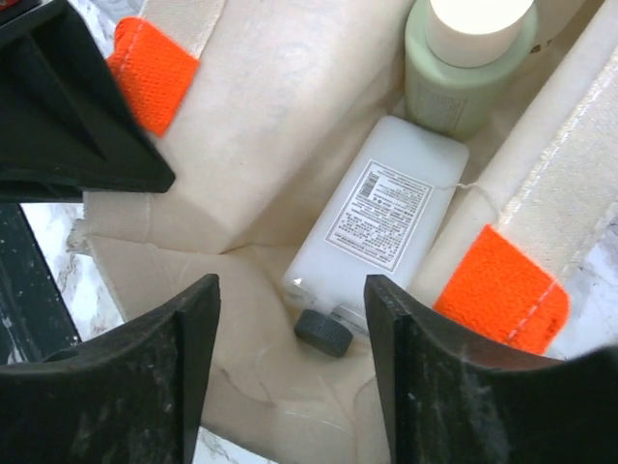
With respect to the gripper tips, the lateral displacement of the olive-green bottle is 3.7 inches right.
The distance separating the canvas bag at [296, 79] from the fingertips is 4.5 inches.
Counting only the direction the gripper points, the olive-green bottle is ahead of the jaw tips by 4.8 inches.
